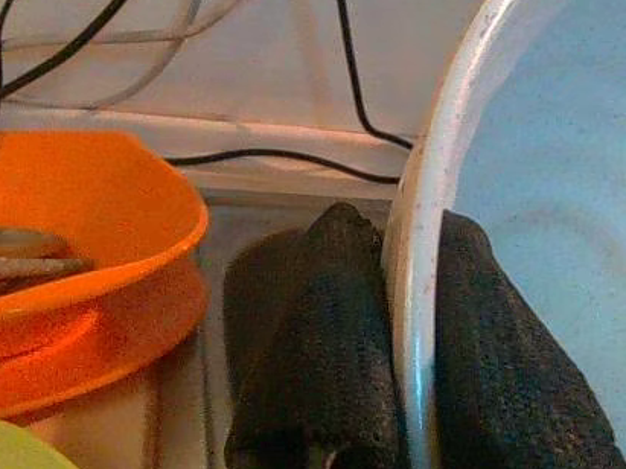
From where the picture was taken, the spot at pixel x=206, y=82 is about forty-nine centimetres away.
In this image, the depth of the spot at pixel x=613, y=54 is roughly thirteen centimetres.
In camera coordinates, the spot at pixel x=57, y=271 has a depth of twenty-nine centimetres.
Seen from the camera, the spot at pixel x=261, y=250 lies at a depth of forty-two centimetres.
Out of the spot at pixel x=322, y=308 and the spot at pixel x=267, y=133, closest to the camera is the spot at pixel x=322, y=308.
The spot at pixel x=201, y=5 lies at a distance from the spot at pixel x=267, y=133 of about twelve centimetres.
